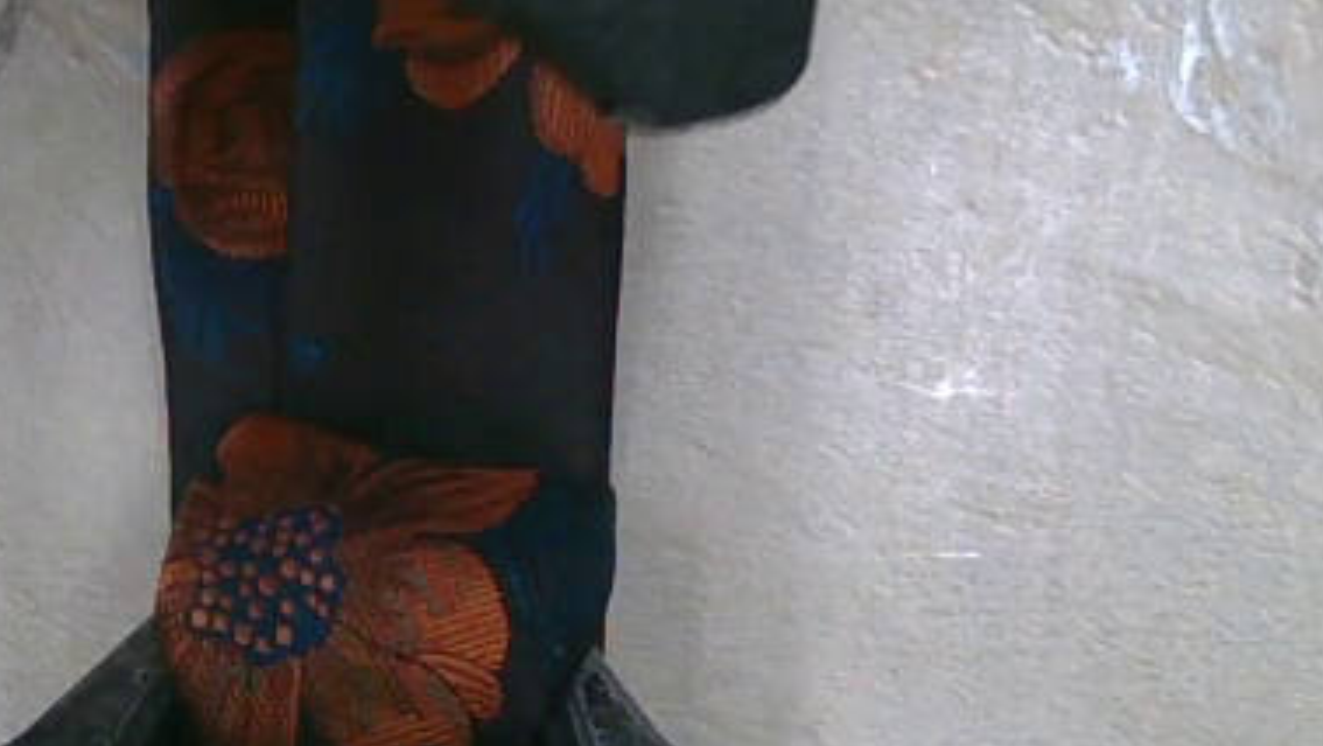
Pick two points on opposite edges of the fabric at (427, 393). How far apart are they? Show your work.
Actual span ≈ 4.4 cm
Edge pixels: (169, 398), (610, 390)
Span in the image = √((610 − 169)² + (398 − 390)²) = 441 px
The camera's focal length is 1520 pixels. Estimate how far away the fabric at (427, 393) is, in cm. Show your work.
Depth = focal length × actual span ÷ span in the image = 1520 × 4.4 ÷ 441 = 15.2 cm
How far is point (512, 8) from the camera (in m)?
0.089
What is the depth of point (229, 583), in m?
0.126
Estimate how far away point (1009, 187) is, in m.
0.159
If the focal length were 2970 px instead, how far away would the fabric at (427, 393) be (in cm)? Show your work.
Depth = focal length × actual span ÷ span in the image = 2970 × 4.4 ÷ 441 = 29.6 cm
